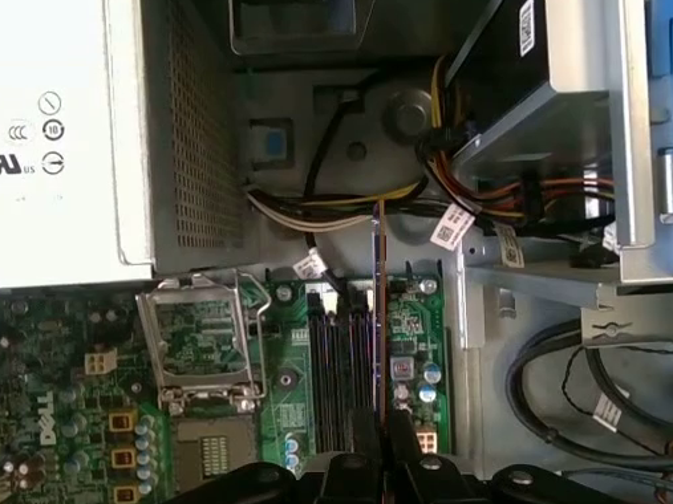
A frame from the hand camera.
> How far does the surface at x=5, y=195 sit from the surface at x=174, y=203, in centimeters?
3.7 centimeters
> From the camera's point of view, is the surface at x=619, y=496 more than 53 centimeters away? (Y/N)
N
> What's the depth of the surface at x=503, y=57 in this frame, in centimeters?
15.1 centimeters
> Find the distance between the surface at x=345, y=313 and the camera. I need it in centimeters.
25.7 centimeters
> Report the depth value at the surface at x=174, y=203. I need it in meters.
0.137 meters
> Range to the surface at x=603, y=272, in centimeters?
15.0 centimeters
